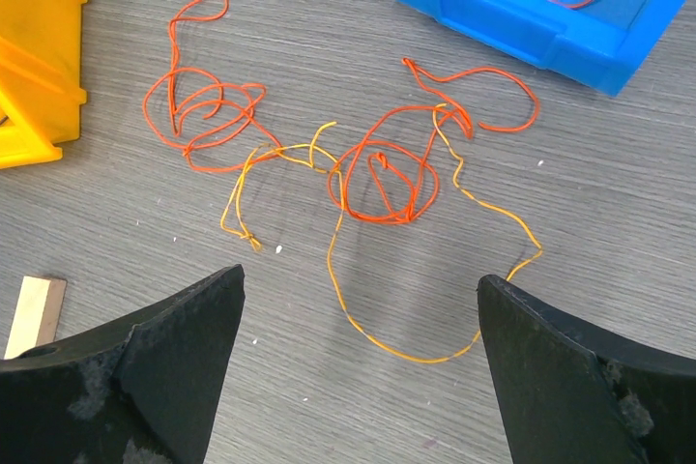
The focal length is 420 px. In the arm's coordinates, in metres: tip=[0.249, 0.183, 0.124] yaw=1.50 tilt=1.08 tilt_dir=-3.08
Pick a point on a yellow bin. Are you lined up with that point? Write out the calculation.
Yellow bin: pixel (21, 41)
Where the gripper would land if it went straight down: (404, 292)
Error right in the picture ~ -0.256 m
Error up in the picture ~ 0.169 m
Picture right, in the arm's axes = (cos(yaw), sin(yaw)) = (cos(1.50), sin(1.50)) = (0.071, 0.997)
Picture up, in the arm's axes = (-sin(yaw), cos(yaw)) = (-0.997, 0.071)
Move = error right * picture right + error up * picture up = -0.256 * (0.071, 0.997) + 0.169 * (-0.997, 0.071) = (-0.187, -0.243) m
Target = tip + move = (0.249, 0.183) + (-0.187, -0.243) = (0.062, -0.060) m
Distance to move = sqrt((-0.187)**2 + (-0.243)**2) = 0.307 m
Lined up (within 0.02 m)? 0.307 >= 0.02, so no
